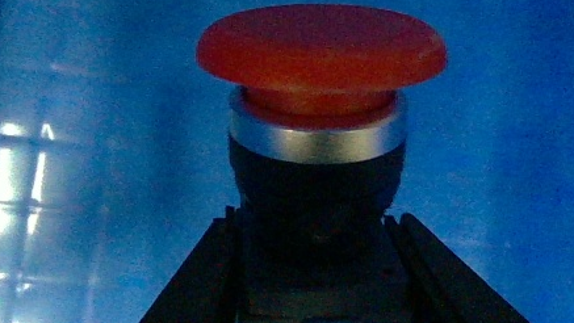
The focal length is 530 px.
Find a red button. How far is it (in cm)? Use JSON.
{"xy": [306, 59], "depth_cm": 7.0}
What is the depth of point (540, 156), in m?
0.219
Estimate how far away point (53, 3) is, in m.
0.186
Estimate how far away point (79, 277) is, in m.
0.179
